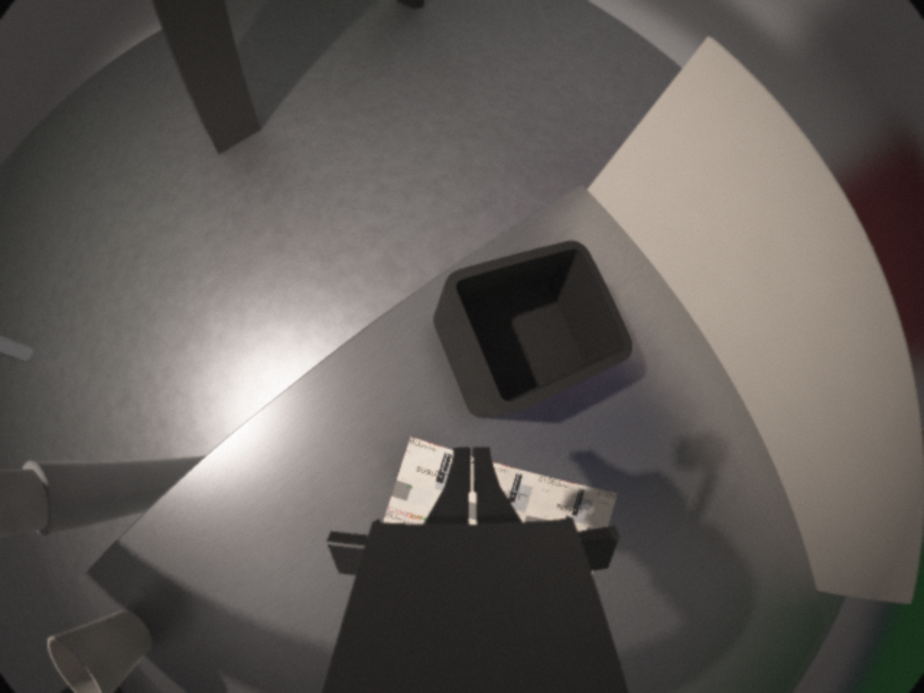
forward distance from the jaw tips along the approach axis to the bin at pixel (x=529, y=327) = 18.4 cm
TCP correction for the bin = 5.6 cm to the right; 1.5 cm up
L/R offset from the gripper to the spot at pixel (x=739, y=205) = 33.1 cm to the right
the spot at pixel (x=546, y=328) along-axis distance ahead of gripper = 18.7 cm
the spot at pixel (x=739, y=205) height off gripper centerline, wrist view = 16.6 cm up
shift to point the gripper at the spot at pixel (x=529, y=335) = 5.6 cm to the right; 0.8 cm up
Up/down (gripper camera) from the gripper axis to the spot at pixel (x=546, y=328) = up
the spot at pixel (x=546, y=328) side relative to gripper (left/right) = right
